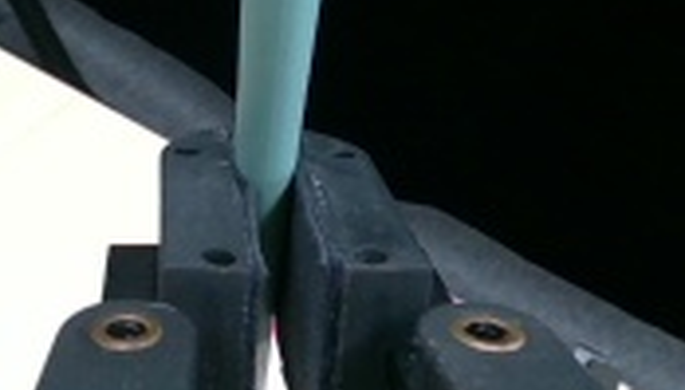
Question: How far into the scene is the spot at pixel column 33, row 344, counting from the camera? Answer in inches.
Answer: About 18.0 in.

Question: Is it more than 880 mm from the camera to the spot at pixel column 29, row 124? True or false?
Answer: False.

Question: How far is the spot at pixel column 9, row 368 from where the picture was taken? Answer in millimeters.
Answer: About 441 mm.

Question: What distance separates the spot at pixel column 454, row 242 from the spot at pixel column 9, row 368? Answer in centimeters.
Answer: About 108.4 cm.

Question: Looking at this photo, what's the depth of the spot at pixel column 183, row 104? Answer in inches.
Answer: About 62.0 in.

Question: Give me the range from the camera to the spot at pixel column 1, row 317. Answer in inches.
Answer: About 18.2 in.

